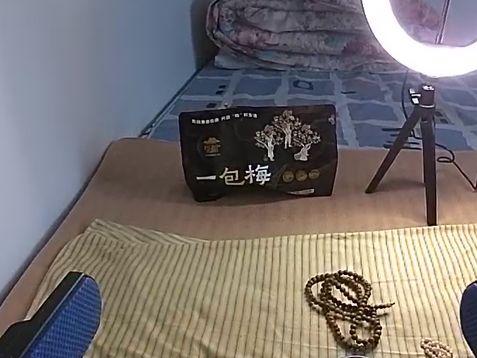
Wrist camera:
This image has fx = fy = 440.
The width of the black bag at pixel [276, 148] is 0.119 m.
